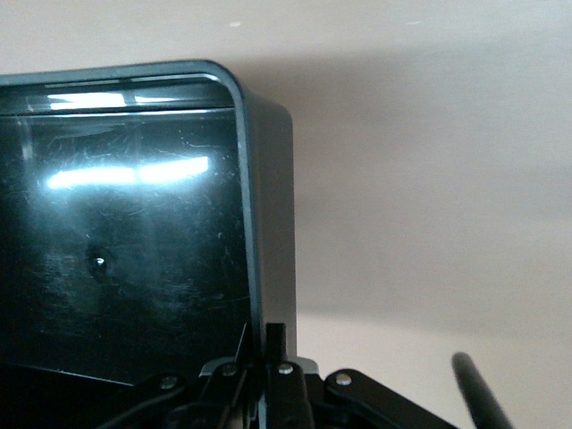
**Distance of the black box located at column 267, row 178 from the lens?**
0.140 m.

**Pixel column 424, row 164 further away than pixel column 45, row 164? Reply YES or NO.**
YES.

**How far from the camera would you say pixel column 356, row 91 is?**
0.288 m.

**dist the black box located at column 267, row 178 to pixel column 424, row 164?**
0.203 m.

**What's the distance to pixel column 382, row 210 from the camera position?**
0.324 m.

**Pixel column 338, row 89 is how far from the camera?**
0.291 m.

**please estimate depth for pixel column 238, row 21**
0.290 m.

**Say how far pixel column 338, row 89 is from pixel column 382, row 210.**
0.116 m.

